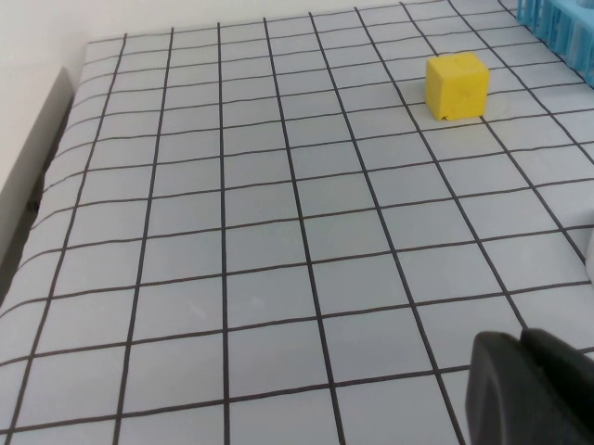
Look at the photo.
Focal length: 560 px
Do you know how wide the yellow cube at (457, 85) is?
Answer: Roughly 5.0cm.
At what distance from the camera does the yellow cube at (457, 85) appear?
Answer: Maybe 43.0cm.
